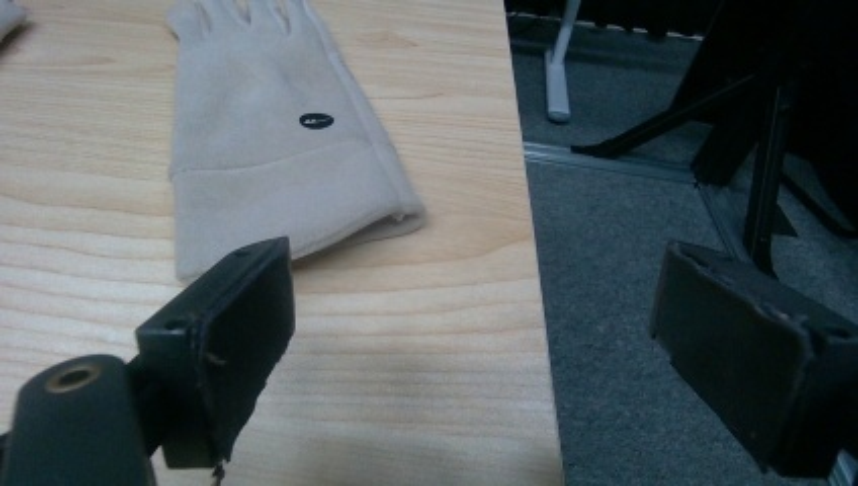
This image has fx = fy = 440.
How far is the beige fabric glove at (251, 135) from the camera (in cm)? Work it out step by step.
Real size ≈ 8.8 cm
Endpoints: (172, 140), (382, 127)
Size in the image = √((382 - 172)² + (140 - 127)²) = 210 px
Depth = focal length × real size / size in the image = 440 × 8.8 / 210 = 18.4 cm
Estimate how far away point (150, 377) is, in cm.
6.2
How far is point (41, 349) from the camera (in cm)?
12.5
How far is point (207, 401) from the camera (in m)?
0.064
